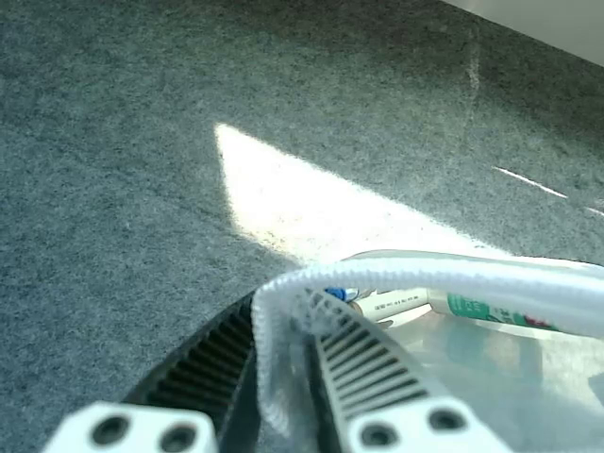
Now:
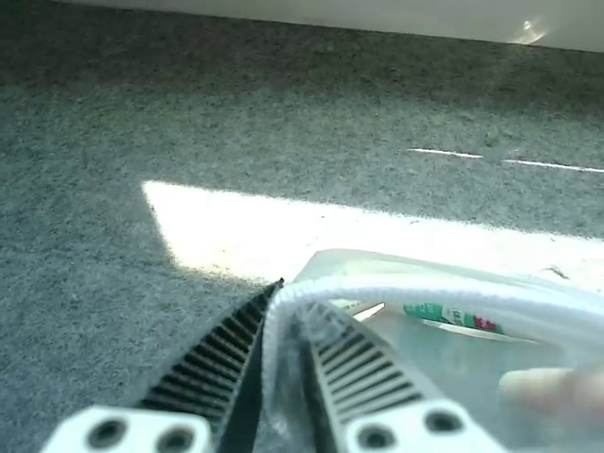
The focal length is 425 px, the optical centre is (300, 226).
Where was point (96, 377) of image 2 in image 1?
[135, 312]
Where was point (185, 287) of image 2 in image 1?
[237, 247]
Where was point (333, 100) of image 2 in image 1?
[430, 89]
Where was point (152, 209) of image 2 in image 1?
[220, 155]
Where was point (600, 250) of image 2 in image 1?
out of view
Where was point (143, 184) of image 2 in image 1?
[217, 126]
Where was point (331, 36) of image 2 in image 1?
[447, 14]
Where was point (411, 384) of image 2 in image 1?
on the gripper
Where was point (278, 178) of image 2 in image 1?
[354, 160]
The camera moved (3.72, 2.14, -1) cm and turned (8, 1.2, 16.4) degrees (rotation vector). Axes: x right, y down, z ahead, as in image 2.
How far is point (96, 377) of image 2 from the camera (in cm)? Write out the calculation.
Match in image 1: (135, 312)
Lens distortion: small
With the camera's turn undone = (135, 312) rotated by (-8, -1.2, -16.4) degrees = (158, 424)
Disparity in x = 158 − 96 = 62 px
Pixels from centre = 158 − 300 = -142 px
Depth = (focal length × move right − pixels from centre × move ahead) ÷ disparity = (425 × 3.72 − (-142) × (-1)) ÷ 62 = (1581 − 142) ÷ 62 = 1439 ÷ 62 = 23.2 cm
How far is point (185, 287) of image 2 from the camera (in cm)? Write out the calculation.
Match in image 1: (237, 247)
Lens distortion: small
With the camera's turn undone = (237, 247) rotated by (-8, -1.2, -16.4) degrees = (244, 325)
Disparity in x = 244 − 185 = 59 px
Pixels from centre = 244 − 300 = -56 px
Depth = (focal length × move right − pixels from centre × move ahead) ÷ disparity = (425 × 3.72 − (-56) × (-1)) ÷ 59 = (1581 − 56) ÷ 59 = 1525 ÷ 59 = 25.8 cm
